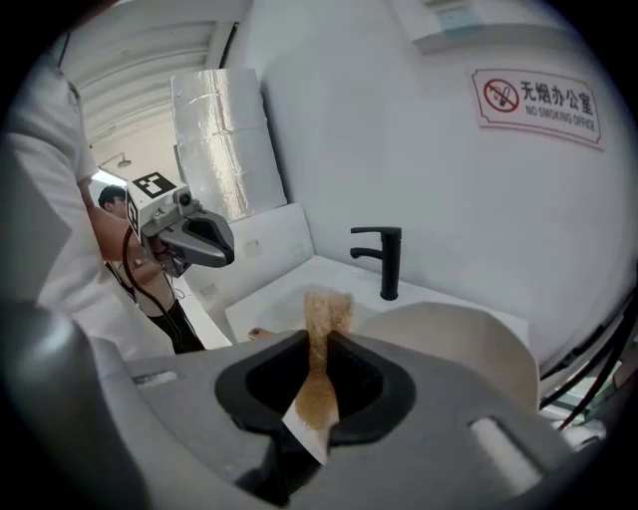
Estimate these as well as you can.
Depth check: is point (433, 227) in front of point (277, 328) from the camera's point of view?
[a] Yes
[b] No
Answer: a
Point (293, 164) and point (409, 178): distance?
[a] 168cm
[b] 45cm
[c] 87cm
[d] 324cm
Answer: b
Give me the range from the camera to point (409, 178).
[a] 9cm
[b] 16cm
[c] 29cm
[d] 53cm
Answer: c
